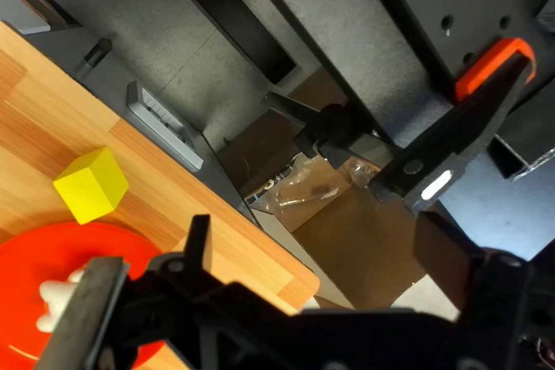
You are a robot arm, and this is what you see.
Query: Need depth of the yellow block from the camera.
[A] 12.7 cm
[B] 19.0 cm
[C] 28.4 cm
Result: [C]
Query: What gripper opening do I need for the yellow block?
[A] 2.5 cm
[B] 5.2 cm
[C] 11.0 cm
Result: [B]
